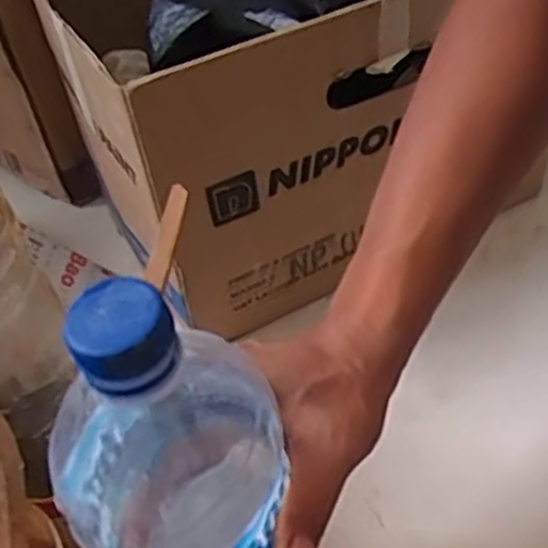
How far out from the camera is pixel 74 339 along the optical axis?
242mm

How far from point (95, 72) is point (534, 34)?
0.847 ft

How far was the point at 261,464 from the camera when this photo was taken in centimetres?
40.0

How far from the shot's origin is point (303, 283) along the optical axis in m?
0.643

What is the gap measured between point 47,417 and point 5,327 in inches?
2.48

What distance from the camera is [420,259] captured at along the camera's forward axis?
15.44 inches

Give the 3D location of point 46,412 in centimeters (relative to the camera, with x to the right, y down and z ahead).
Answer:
(-11.5, 7.0, 41.5)

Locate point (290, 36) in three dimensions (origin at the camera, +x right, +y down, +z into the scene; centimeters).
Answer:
(1.0, -14.4, 49.1)

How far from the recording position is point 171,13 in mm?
549

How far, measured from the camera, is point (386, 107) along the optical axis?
56.5 cm

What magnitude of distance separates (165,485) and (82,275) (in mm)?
325

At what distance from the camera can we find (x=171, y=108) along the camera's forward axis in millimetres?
483

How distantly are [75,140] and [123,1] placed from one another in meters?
0.138

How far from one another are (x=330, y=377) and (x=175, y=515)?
10.0cm

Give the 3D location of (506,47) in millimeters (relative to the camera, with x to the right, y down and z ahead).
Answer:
(115, -112, 395)

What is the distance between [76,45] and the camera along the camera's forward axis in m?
0.514

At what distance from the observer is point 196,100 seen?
1.607 ft

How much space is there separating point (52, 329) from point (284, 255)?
0.240 m
